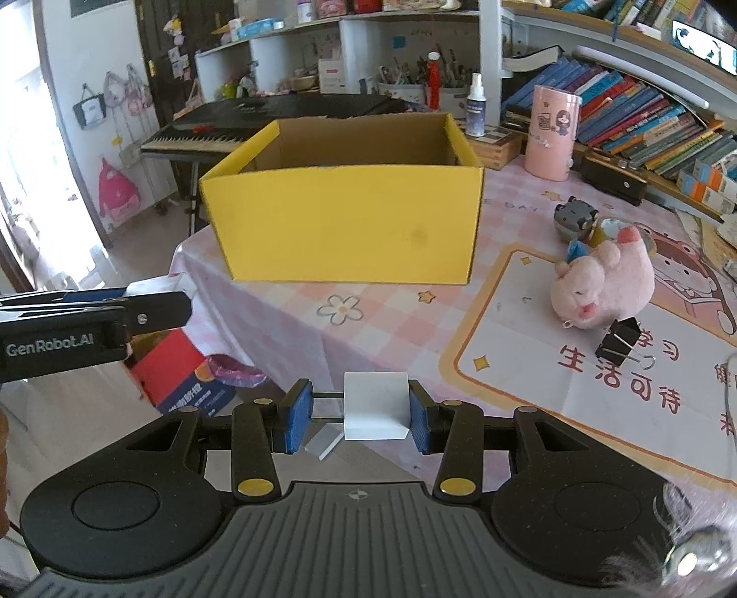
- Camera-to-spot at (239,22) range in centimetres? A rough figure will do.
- 88 centimeters
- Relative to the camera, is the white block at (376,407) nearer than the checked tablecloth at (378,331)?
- yes
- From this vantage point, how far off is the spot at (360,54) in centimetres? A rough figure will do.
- 79 centimeters
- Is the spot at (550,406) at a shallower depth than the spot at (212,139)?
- yes
